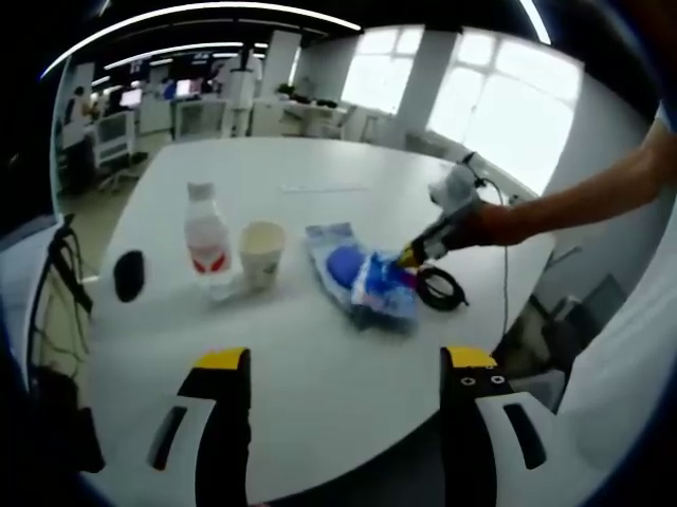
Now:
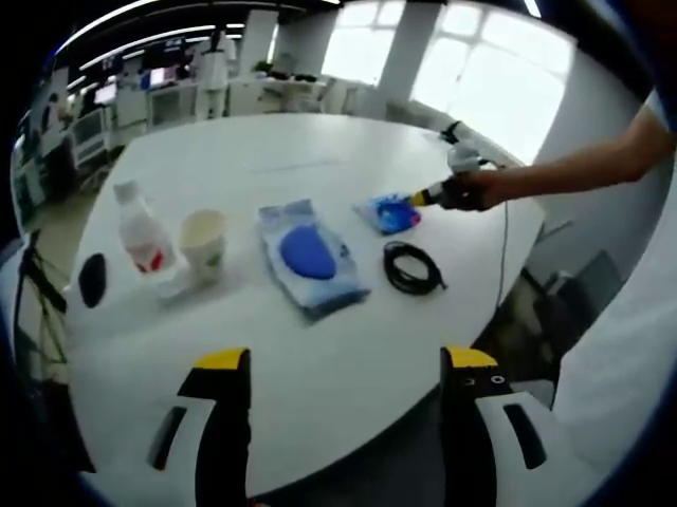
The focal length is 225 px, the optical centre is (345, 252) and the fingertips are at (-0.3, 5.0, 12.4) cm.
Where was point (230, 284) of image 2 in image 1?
[278, 293]
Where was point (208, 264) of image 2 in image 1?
[266, 272]
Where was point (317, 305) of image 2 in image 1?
[365, 316]
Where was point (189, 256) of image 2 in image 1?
[246, 262]
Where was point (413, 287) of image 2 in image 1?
[440, 303]
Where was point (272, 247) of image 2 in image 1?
[319, 262]
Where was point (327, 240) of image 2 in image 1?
[369, 260]
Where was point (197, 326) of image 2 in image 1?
[248, 328]
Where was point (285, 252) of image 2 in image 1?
[331, 268]
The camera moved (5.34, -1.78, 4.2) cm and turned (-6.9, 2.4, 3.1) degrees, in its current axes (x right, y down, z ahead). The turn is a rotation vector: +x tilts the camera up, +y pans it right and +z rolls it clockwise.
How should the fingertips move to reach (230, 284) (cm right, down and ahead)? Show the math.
In image 1: (278, 293)
Lens distortion: too large to triangulate
Depth by eye ≈ 28.4 cm
Right of the camera ≈ -16.2 cm
Down from the camera ≈ 4.5 cm
From the fingertips = (right, down, depth) − fingertips = (-16.2, 4.5, 28.4) − (-0.3, 5.0, 12.4) = (-15.9, -0.5, 16.0) cm
Would closing now pinch that exact spot? no
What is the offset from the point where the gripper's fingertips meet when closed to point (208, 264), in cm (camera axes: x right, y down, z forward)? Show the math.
In image 1: (266, 272)
Lens distortion: too large to triangulate
Depth by eye ≈ 24.9 cm
Right of the camera ≈ -17.5 cm
Down from the camera ≈ 1.5 cm
From the fingertips = (right, down, depth) − fingertips = (-17.5, 1.5, 24.9) − (-0.3, 5.0, 12.4) = (-17.2, -3.5, 12.5) cm
Would closing now pinch that exact spot? no
